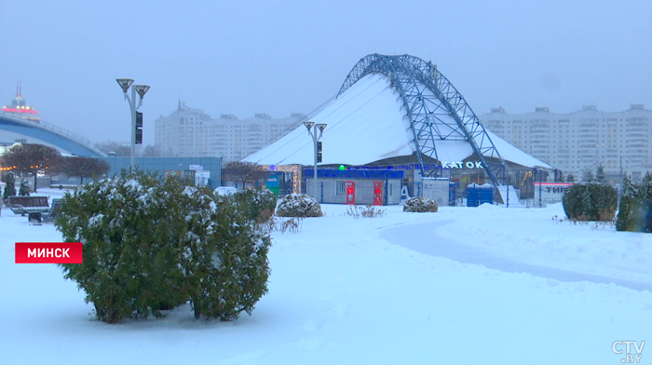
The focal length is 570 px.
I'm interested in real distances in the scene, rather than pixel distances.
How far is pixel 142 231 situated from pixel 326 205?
32.4 metres

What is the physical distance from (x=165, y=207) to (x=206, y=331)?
5.15ft

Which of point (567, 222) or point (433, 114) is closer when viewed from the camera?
point (567, 222)

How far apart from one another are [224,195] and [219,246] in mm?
1247

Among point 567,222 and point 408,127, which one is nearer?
point 567,222

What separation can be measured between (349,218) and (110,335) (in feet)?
65.9

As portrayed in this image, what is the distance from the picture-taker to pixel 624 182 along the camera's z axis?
1966cm

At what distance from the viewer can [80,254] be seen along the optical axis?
21.9 feet

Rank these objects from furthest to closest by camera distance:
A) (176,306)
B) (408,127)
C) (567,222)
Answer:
(408,127), (567,222), (176,306)

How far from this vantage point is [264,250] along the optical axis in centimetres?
727

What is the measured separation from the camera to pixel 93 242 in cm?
655

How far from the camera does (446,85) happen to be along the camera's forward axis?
220 ft

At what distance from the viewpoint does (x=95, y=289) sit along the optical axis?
650cm

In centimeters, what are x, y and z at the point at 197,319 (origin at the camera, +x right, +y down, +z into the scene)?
(-164, 176, 733)

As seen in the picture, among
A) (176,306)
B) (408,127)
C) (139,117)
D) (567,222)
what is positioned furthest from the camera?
(408,127)

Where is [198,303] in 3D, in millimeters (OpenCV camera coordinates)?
(-1538, 1460, 6922)

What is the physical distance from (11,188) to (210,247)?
31745mm

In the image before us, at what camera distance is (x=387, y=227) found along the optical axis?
74.9 ft

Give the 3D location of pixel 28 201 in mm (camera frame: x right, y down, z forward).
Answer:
(-13518, 867, 25984)

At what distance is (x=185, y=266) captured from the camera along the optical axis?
670cm

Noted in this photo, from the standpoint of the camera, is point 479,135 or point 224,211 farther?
point 479,135

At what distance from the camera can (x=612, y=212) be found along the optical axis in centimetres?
2375

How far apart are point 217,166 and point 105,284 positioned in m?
49.9
